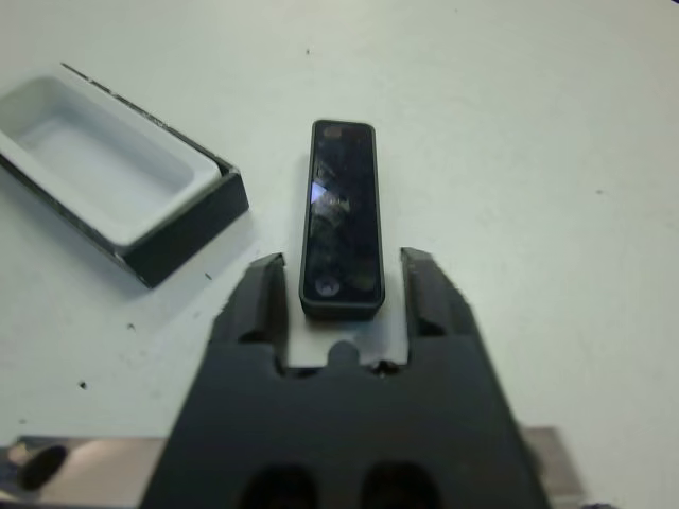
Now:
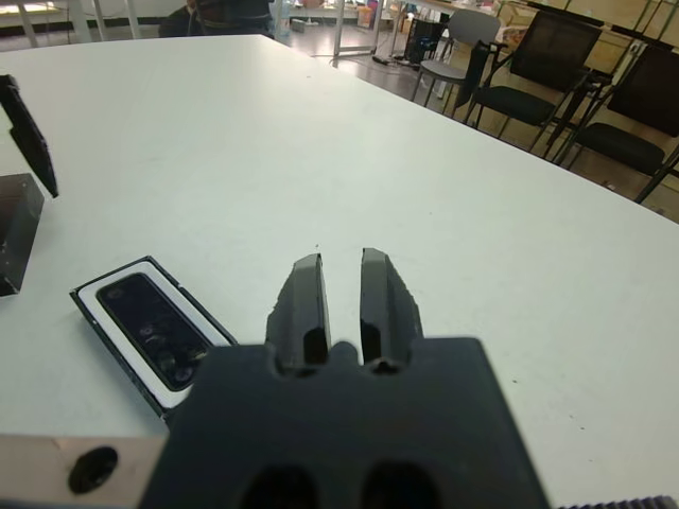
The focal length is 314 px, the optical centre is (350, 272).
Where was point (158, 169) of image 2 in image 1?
out of view
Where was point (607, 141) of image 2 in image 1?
out of view
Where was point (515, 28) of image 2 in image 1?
out of view
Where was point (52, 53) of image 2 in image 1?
out of view
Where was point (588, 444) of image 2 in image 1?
out of view
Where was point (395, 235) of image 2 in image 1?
[413, 37]
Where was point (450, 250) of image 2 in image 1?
[490, 52]
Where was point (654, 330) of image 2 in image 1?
out of view
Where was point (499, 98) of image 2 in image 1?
out of view
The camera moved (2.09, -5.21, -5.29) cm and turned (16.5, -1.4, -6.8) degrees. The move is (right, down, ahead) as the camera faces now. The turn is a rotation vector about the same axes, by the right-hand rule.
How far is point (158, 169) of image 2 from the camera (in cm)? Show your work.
Same point in image 1: out of view, so can't triangulate
Depth by eye ≈ 31.4 cm
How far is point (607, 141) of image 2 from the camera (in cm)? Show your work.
Same point in image 1: out of view, so can't triangulate
Depth by eye ≈ 160.6 cm
